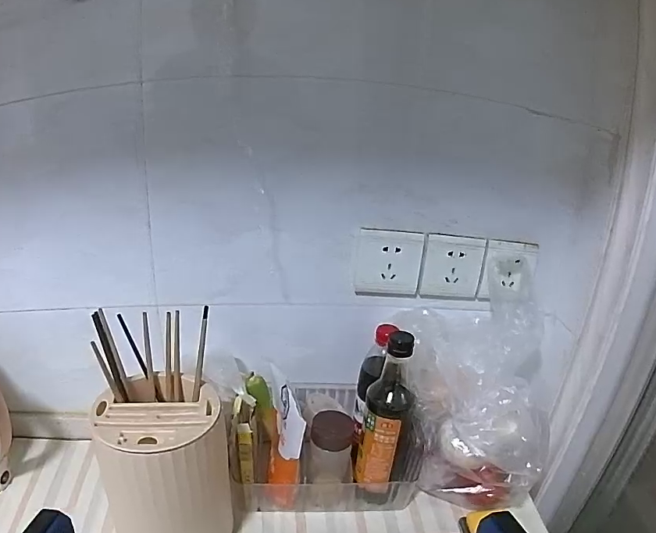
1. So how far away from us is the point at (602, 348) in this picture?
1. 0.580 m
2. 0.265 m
1.
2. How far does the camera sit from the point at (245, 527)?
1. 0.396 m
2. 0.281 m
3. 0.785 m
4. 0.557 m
4.
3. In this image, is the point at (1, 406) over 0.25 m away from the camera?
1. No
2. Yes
2.
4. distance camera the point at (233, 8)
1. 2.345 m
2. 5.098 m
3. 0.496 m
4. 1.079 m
3.
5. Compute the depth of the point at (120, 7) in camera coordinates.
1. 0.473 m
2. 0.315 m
1.
